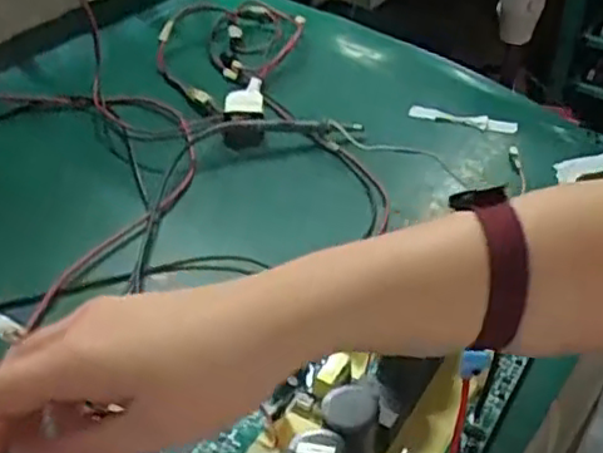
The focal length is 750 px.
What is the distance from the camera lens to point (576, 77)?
1508 mm

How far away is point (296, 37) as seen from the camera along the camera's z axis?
703 millimetres

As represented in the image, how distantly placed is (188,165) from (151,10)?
9.01 inches

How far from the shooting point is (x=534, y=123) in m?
0.630

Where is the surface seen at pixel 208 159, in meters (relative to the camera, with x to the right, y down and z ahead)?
(-0.069, -0.051, 0.602)

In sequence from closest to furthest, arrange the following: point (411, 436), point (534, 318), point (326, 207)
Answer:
point (534, 318) → point (411, 436) → point (326, 207)

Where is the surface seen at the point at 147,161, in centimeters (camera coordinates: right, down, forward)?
(-11.4, -4.9, 59.6)

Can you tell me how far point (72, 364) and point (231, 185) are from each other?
30.7cm

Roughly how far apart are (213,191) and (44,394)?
30.0cm

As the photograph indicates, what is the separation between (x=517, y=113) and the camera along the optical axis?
0.634 m

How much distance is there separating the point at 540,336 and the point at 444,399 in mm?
108

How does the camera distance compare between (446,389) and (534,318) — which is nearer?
(534,318)

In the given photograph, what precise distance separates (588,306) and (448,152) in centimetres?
29.7

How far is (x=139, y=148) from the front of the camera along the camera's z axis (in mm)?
601

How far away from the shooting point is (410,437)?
429 mm

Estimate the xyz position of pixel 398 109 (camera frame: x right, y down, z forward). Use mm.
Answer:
(85, -101, 649)

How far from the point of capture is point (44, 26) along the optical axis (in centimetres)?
69.5

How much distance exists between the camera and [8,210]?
61.5cm

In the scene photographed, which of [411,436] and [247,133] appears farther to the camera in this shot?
[247,133]

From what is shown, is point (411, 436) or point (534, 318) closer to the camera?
point (534, 318)

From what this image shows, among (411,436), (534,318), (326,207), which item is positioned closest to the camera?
(534,318)

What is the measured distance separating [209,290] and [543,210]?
0.515 ft

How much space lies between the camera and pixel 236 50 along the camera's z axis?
0.716m
